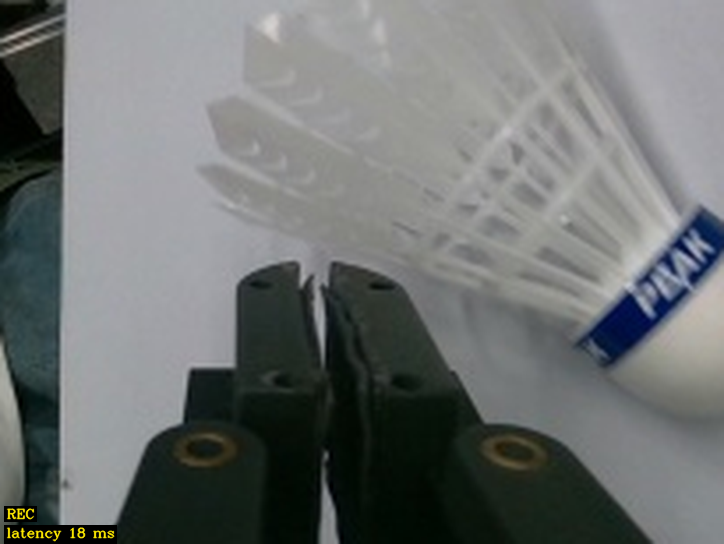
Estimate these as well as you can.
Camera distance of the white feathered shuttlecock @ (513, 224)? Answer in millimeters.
119 millimetres
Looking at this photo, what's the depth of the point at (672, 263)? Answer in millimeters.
113 millimetres
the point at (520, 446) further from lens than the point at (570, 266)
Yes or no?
no
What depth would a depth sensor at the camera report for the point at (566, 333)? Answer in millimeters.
128 millimetres
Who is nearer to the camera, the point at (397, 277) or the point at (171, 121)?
the point at (397, 277)
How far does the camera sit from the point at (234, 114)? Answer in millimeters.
100 millimetres
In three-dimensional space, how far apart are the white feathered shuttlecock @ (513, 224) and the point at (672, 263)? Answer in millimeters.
21 millimetres
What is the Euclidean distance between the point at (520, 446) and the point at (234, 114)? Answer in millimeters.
55 millimetres
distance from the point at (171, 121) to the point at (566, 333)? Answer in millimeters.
100 millimetres
